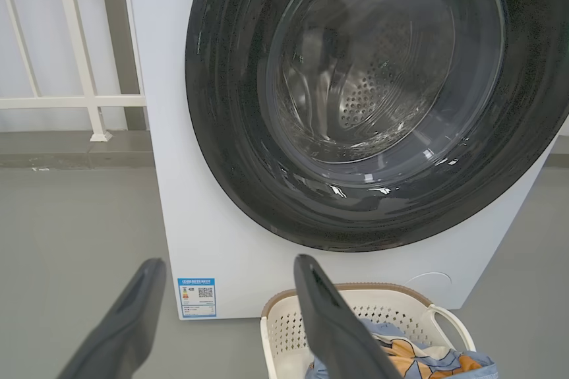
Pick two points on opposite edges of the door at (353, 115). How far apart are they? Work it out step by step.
Actual size: about 47.1 cm
Edge pixels: (190, 115), (567, 115)
Size in pixels = 567 - 190 = 377 px
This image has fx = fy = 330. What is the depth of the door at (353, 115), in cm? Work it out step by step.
Depth = focal length * actual size / size in pixels = 330 * 47.1 / 377 = 41.2 cm
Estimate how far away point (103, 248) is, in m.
0.836
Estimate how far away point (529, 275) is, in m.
0.776
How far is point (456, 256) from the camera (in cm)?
58.1
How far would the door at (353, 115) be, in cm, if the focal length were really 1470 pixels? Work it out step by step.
Depth = focal length * actual size / size in pixels = 1470 * 47.1 / 377 = 183.7 cm
